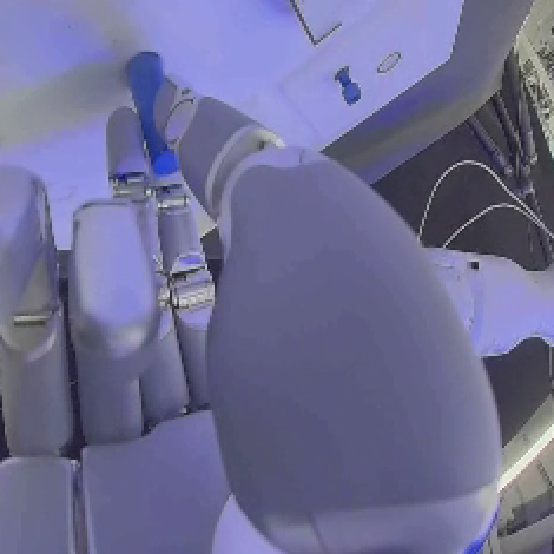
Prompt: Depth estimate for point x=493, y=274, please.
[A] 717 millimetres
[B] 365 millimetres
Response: B

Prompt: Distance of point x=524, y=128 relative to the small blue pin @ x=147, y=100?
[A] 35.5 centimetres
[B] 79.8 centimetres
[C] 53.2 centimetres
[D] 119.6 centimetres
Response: B

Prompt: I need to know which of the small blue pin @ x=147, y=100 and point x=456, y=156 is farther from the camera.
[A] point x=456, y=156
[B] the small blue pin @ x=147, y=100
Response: A

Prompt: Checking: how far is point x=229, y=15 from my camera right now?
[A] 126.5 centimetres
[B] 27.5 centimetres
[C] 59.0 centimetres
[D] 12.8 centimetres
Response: D

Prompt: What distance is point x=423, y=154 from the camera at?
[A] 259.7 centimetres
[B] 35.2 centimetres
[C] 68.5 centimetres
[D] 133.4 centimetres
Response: C

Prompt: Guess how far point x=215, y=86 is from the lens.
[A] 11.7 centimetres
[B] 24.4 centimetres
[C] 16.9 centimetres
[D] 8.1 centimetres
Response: C

